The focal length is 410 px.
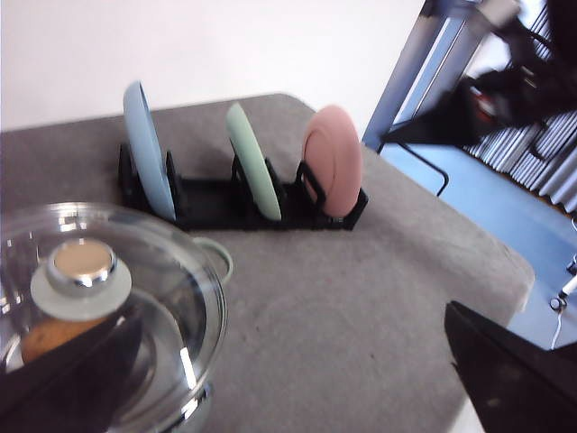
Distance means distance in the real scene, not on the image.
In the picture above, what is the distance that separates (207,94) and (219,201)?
0.402 metres

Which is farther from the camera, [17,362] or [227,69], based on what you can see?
[227,69]

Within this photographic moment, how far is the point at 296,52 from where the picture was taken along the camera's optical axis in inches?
45.26

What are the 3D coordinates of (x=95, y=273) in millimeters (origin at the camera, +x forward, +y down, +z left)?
(308, 43, 153)

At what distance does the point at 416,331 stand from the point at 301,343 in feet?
0.662

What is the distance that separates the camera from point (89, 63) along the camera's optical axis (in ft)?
2.397

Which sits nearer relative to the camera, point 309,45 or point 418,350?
point 418,350

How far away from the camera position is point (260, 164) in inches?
24.25

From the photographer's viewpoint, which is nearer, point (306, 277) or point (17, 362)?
point (17, 362)

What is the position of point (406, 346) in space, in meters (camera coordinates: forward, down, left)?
(0.613, 0.195, -0.158)

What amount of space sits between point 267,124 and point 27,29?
1.723 feet

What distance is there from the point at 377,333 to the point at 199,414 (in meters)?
0.329

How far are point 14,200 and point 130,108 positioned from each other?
22.6 cm

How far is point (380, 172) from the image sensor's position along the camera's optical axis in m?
1.020

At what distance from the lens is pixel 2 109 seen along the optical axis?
2.193ft

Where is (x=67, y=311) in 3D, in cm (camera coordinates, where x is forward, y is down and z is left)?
(30.3, 7.1, 17.2)

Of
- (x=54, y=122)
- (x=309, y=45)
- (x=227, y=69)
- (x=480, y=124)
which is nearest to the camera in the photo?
(x=480, y=124)

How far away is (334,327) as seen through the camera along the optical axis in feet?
1.954

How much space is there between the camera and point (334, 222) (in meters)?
0.758

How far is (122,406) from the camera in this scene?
0.341ft

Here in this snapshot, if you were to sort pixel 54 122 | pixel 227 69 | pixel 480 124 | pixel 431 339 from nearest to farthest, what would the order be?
pixel 480 124 → pixel 431 339 → pixel 54 122 → pixel 227 69

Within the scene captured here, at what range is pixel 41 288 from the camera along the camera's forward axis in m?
0.309

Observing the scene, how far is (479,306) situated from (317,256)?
31.0 centimetres
